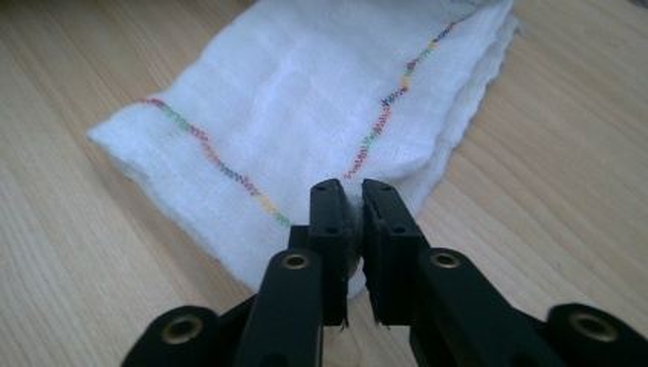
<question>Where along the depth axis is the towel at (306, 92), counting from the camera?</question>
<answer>Approx. 7 in</answer>
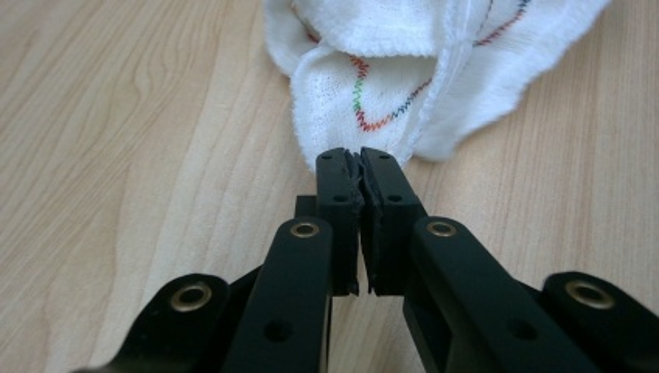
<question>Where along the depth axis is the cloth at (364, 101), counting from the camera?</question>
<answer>Approx. 5 in</answer>
